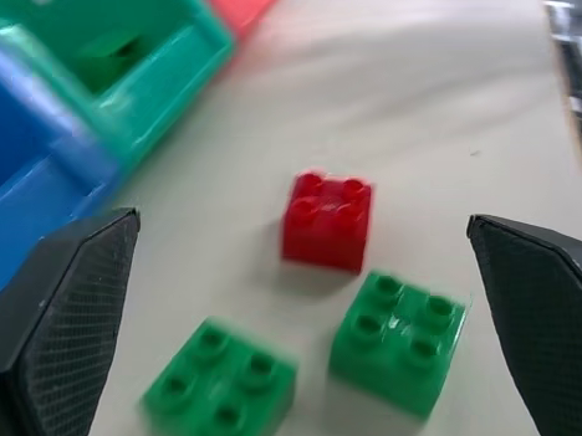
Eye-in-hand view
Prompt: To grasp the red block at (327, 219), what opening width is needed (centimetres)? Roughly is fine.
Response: 3 centimetres

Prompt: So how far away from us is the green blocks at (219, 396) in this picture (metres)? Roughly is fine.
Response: 0.13 metres

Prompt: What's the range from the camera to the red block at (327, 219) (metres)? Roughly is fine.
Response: 0.19 metres

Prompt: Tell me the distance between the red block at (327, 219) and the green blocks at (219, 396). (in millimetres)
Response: 80 millimetres

